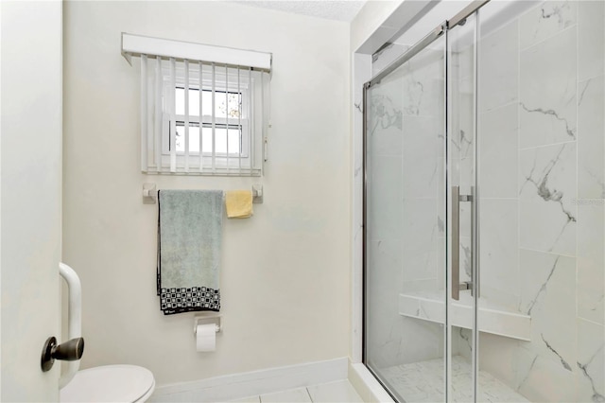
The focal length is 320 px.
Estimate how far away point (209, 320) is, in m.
1.723
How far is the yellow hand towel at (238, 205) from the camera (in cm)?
171.7
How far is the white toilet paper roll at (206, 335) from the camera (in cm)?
163.7
